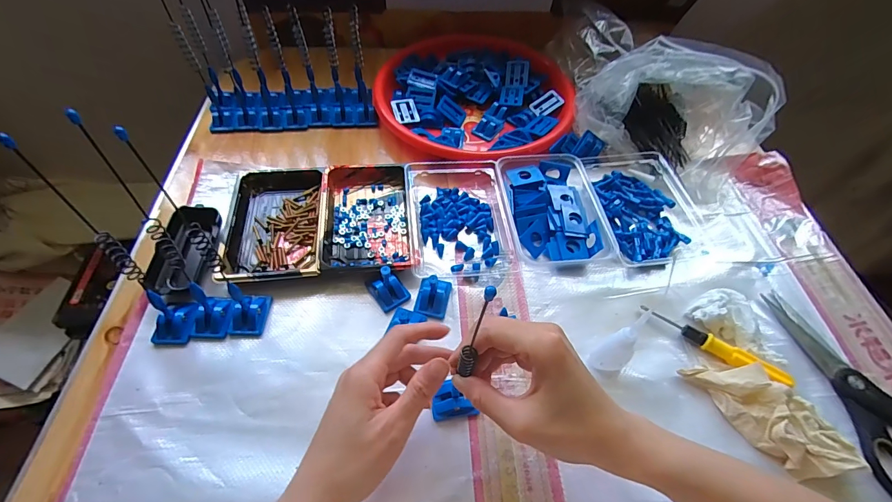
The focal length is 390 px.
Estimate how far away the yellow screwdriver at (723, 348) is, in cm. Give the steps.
Edges: (640, 307), (795, 382)
Actual size parallel to the image plane ≈ 17.4 cm
Apparent size = √((795 - 640)² + (382 - 307)²) = 172 px
Depth = focal length · actual size / apparent size = 390 · 17.4 / 172 = 39.5 cm
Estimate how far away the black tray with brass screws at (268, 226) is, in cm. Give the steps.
Edges: (268, 170), (268, 280)
Actual size parallel to the image plane ≈ 12.9 cm
Apparent size = 280 - 170 = 110 px
Depth = focal length · actual size / apparent size = 390 · 12.9 / 110 = 45.7 cm
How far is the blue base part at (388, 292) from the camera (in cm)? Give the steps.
Edges: (381, 267), (406, 301)
Actual size parallel to the image plane ≈ 4.5 cm
Apparent size = √((406 - 381)² + (301 - 267)²) = 42 px
Depth = focal length · actual size / apparent size = 390 · 4.5 / 42 = 41.8 cm
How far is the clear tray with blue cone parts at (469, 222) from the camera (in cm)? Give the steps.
Edges: (462, 163), (462, 278)
Actual size parallel to the image plane ≈ 13.9 cm
Apparent size = 278 - 163 = 115 px
Depth = focal length · actual size / apparent size = 390 · 13.9 / 115 = 47.1 cm
